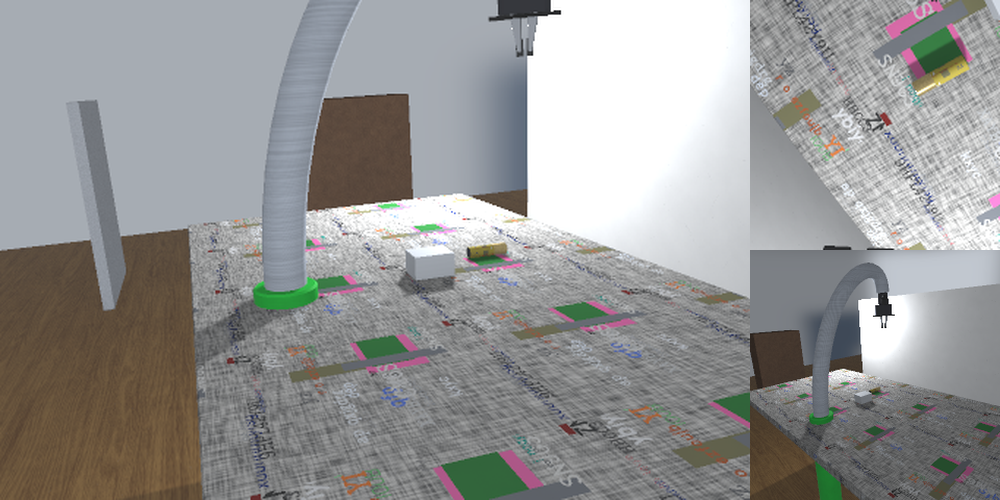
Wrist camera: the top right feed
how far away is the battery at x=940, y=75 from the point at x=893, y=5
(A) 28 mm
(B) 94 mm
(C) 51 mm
(B) 94 mm
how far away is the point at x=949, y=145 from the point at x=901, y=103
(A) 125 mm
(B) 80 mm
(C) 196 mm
(B) 80 mm
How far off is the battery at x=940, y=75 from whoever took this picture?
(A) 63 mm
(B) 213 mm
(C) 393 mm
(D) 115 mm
(C) 393 mm
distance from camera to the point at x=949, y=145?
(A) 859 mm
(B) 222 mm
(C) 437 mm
(C) 437 mm
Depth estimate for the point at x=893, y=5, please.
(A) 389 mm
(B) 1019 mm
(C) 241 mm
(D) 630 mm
(A) 389 mm
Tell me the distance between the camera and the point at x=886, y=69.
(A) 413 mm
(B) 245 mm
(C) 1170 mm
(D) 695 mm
(A) 413 mm
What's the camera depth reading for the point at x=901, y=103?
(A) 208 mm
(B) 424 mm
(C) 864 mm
(B) 424 mm
